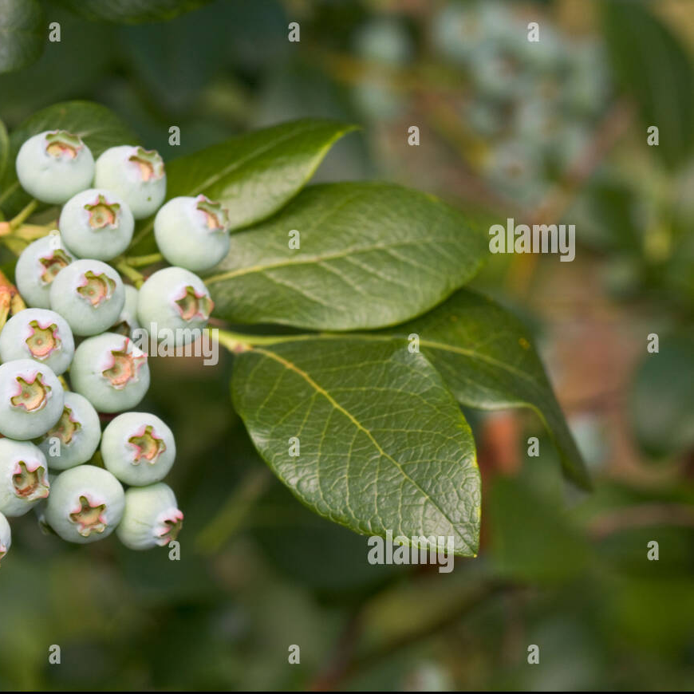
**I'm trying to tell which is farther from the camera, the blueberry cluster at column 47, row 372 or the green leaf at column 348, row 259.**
The green leaf.

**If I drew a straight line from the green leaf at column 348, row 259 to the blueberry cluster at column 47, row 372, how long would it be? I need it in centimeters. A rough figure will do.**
About 7 centimetres.

